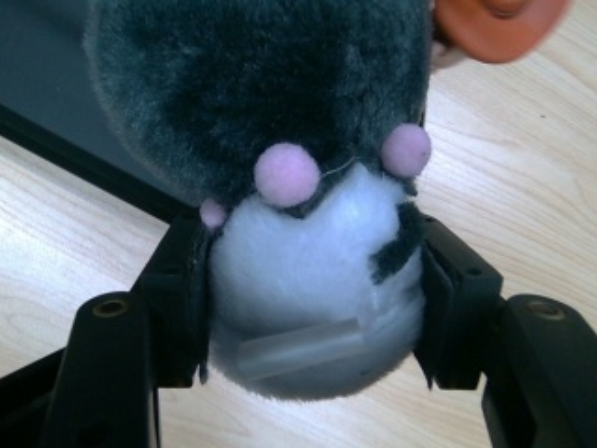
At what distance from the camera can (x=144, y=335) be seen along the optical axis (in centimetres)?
6.3

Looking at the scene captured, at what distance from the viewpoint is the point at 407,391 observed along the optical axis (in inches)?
10.10

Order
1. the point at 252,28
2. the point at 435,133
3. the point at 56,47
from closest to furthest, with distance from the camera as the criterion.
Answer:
the point at 252,28 < the point at 56,47 < the point at 435,133

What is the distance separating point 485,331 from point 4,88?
24.6cm

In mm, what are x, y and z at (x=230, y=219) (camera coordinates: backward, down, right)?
(-85, -1, -14)

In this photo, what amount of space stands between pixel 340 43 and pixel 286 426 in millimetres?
231

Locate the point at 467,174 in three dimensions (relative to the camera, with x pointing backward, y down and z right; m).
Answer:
(-0.253, -0.030, 0.102)

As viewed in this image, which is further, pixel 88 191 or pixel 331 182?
pixel 88 191

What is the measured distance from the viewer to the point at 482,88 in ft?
0.822

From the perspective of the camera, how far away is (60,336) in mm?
219

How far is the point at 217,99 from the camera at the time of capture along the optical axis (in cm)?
7.6

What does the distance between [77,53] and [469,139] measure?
0.228 metres

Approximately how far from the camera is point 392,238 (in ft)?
0.270

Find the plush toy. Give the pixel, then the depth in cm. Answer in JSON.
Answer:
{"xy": [286, 187], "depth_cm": 7.3}

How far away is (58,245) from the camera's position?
0.705ft

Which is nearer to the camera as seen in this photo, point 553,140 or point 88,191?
point 88,191

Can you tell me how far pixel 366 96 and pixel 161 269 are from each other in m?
0.051

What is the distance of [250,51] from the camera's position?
2.89 inches
